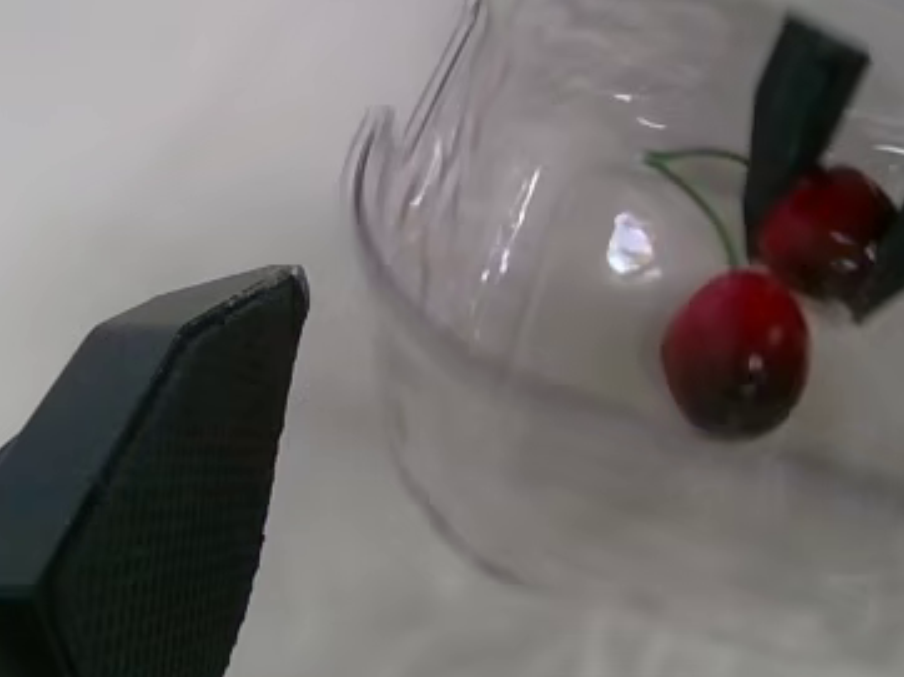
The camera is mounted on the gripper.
Operator: Determine whether the bright red cherry at pixel (735, 350) is narrower than 50 mm.
A: No
B: Yes
Robot: B
Operator: What's the range from the camera to the stem at pixel (653, 161)?
A: 254 mm
B: 128 mm
Robot: A
